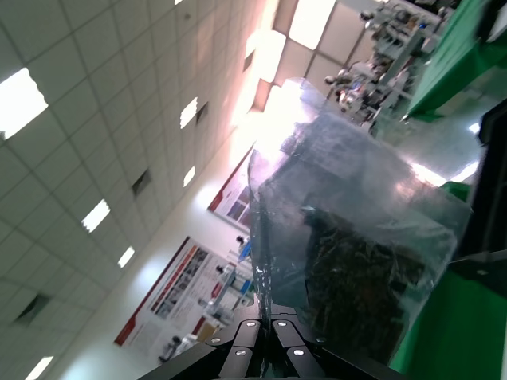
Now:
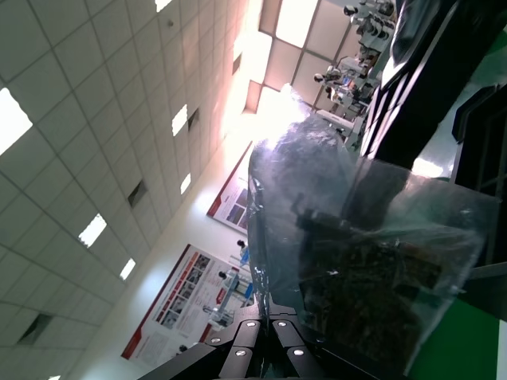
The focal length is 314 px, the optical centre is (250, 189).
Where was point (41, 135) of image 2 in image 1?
[54, 117]
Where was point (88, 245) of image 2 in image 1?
[90, 230]
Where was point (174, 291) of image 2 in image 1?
[170, 282]
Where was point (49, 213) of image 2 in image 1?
[55, 195]
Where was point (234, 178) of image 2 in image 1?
[237, 175]
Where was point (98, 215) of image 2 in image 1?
[102, 201]
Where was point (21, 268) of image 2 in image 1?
[24, 247]
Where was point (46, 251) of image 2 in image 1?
[50, 232]
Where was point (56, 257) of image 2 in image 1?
[58, 239]
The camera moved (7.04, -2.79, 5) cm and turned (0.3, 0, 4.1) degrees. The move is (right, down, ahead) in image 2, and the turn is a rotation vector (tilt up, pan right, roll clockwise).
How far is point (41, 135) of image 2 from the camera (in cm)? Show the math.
Same point in image 1: (54, 117)
Lens distortion: small
With the camera's turn undone = (54, 117) rotated by (-0.3, 0, -4.1) degrees = (50, 133)
Disparity in x = 50 - 41 = 9 px, too small to triangulate
Depth: about 345.7 cm
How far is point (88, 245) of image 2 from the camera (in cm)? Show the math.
Same point in image 1: (90, 230)
Lens distortion: small
With the camera's turn undone = (90, 230) rotated by (-0.3, 0, -4.1) degrees = (93, 243)
Disparity in x = 93 - 88 = 5 px, too small to triangulate
Depth: about 541.9 cm
